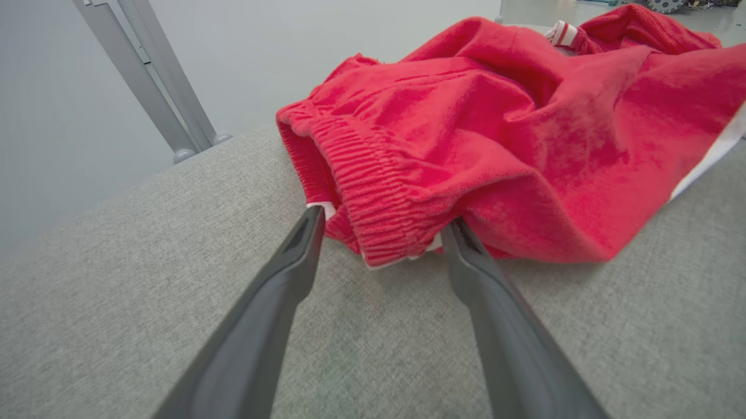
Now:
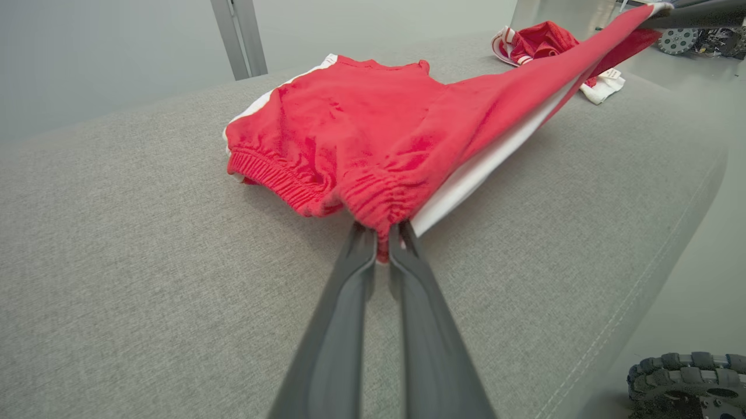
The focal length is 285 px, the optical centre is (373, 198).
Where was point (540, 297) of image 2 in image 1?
out of view
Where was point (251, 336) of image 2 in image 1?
out of view
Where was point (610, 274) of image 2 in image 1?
out of view
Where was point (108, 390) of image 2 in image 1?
out of view
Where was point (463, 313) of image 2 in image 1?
out of view
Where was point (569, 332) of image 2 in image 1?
out of view
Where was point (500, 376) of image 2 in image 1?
out of view
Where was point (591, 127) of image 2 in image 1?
out of view
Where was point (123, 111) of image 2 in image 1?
out of view
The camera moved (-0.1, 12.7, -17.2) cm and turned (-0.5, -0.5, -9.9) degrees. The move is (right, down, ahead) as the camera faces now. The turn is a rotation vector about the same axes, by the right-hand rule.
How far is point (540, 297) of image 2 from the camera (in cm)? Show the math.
Match in image 1: out of view, so can't triangulate
Estimated depth ~ 18.9 cm
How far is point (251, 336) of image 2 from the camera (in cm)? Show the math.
Match in image 1: out of view, so can't triangulate
Estimated depth ~ 15.6 cm
